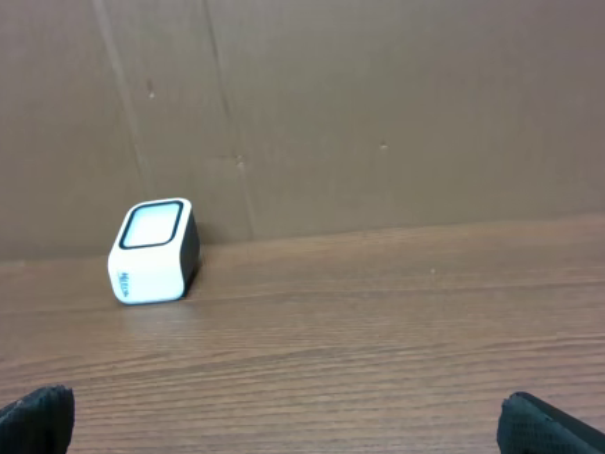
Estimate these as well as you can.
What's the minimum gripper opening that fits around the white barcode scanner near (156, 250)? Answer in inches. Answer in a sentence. The white barcode scanner near (156, 250) is approximately 4.5 in in width.
